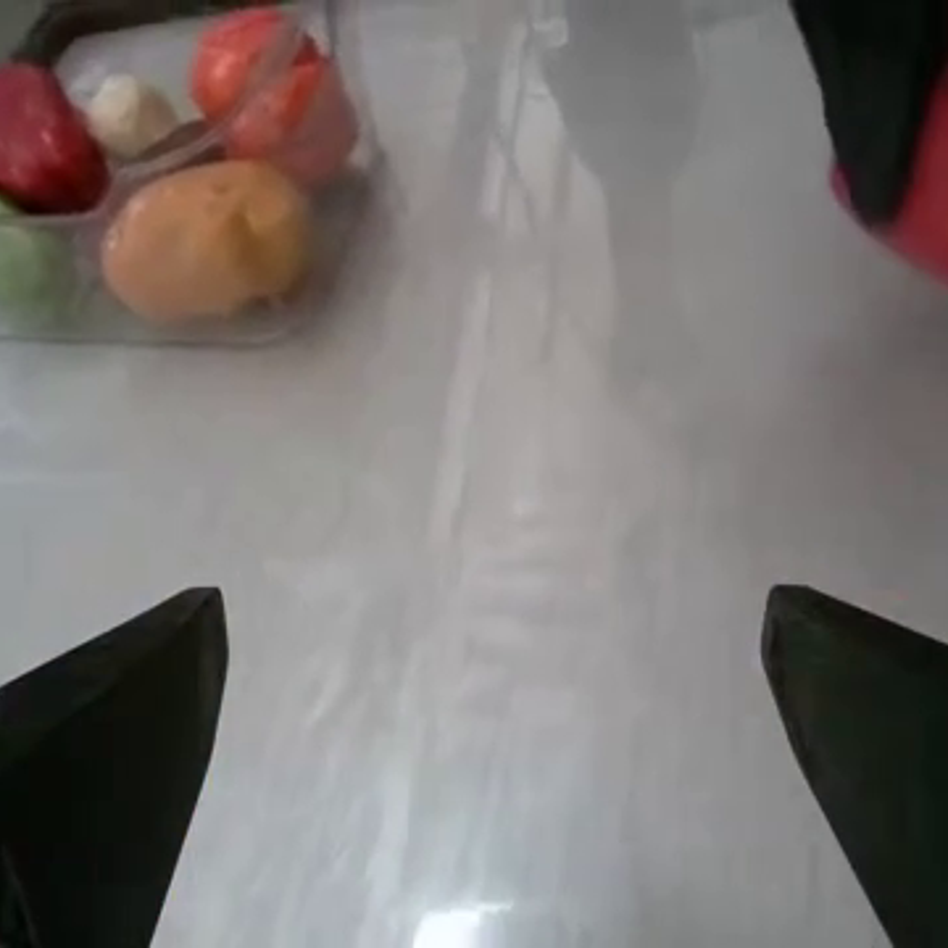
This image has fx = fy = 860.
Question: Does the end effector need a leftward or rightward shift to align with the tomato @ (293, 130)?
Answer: Left.

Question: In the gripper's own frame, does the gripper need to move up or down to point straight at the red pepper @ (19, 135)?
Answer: Up.

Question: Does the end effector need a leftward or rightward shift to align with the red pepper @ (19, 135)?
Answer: Left.

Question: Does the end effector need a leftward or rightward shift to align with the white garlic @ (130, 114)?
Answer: Left.

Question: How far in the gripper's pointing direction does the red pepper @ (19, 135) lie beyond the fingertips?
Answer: 34.1 cm.

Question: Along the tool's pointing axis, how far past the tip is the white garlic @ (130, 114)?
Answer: 36.1 cm.

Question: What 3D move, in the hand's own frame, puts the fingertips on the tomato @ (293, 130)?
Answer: Left: 6.4 cm, up: 7.3 cm and forward: 29.3 cm.

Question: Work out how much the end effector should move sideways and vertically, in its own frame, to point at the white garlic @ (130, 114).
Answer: Left: 15.4 cm and up: 8.3 cm.

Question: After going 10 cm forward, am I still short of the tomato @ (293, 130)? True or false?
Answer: True.

